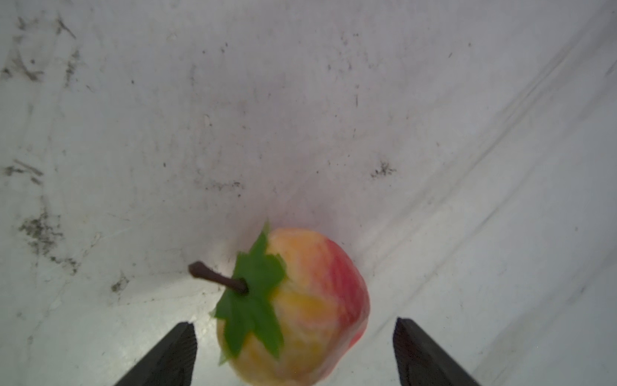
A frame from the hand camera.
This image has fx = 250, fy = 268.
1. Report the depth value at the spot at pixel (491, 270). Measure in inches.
6.6 in or so.
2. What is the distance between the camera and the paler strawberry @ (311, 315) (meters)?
Roughly 0.083 m.
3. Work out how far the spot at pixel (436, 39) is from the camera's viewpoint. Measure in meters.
That's 0.132 m.
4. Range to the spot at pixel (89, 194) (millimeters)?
Its depth is about 100 mm.
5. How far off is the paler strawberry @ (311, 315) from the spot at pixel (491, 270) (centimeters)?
About 14.2 cm.
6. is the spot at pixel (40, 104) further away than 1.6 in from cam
Yes.
